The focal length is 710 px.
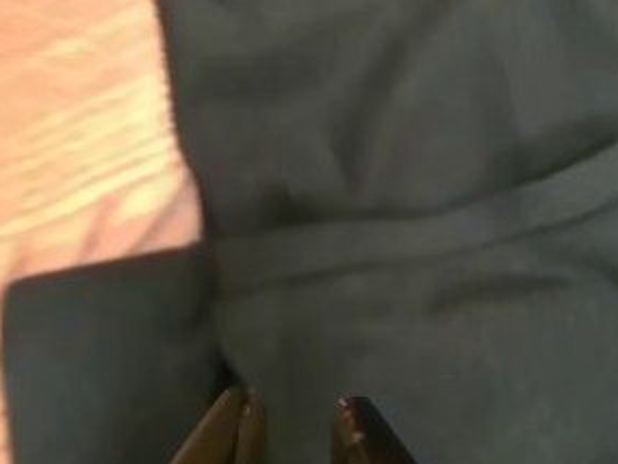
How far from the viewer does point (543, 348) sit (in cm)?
22.0

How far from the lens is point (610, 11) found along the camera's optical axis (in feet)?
0.73

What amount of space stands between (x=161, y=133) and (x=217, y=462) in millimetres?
170

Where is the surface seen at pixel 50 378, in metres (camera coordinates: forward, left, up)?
(0.228, 0.083, -0.046)

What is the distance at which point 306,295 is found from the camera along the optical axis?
225mm

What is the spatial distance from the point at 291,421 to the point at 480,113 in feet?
0.37

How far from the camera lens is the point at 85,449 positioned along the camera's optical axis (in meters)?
0.23

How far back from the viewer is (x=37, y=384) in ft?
0.75

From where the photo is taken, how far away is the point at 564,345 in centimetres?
22.0

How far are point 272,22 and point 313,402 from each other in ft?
0.40

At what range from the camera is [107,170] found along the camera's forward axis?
0.752ft

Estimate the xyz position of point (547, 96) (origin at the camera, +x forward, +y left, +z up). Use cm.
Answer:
(22.2, -7.6, 4.3)

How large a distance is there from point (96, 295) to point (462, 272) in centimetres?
11.7

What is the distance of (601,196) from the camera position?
0.22 m

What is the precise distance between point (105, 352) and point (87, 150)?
6.5cm

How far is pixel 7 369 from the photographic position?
9.01 inches

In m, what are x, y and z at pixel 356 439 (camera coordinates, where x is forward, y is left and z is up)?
(0.079, -0.005, -0.022)

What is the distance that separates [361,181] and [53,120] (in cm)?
10.4
